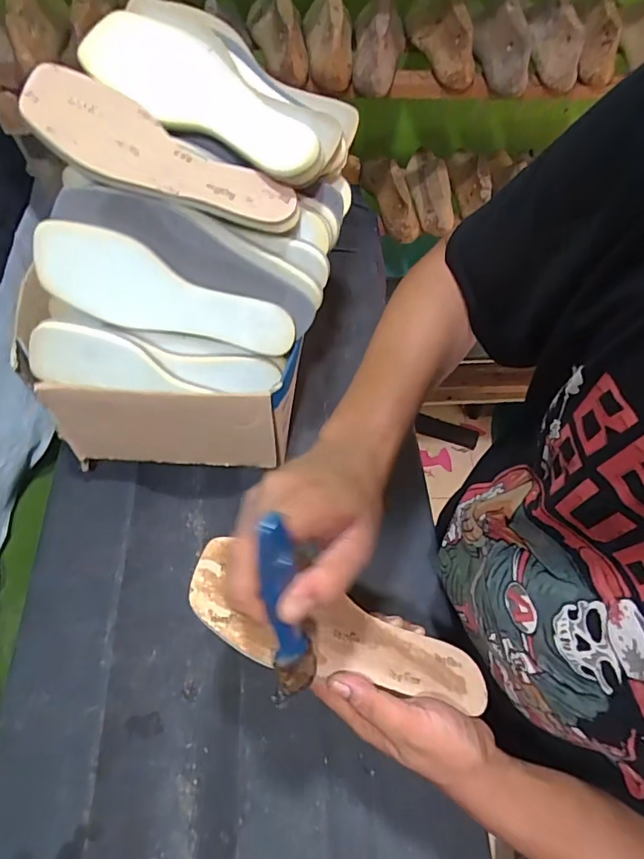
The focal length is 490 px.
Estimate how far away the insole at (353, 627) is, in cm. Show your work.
Edges: (191, 576), (481, 715)
Real size across the line of sight: about 24.0 cm
Size in pixels = sqrt((481 - 191)^2 + (715 - 576)^2) = 322 px
Depth = focal length * real size / size in pixels = 490 * 24.0 / 322 = 36.5 cm
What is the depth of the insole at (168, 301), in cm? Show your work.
Edges: (34, 232), (290, 350)
Real size across the line of sight: about 27.5 cm
Size in pixels = sqrt((290 - 34)^2 + (350 - 232)^2) = 282 px
Depth = focal length * real size / size in pixels = 490 * 27.5 / 282 = 47.8 cm
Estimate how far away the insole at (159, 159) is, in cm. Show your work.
Edges: (20, 93), (292, 228)
Real size across the line of sight: about 26.1 cm
Size in pixels = sqrt((292 - 20)^2 + (228 - 93)^2) = 304 px
Depth = focal length * real size / size in pixels = 490 * 26.1 / 304 = 42.1 cm
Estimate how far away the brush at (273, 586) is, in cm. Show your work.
Edges: (270, 513), (297, 693)
Real size across the line of sight: about 9.9 cm
Size in pixels = sqrt((297 - 270)^2 + (693 - 513)^2) = 182 px
Depth = focal length * real size / size in pixels = 490 * 9.9 / 182 = 26.7 cm
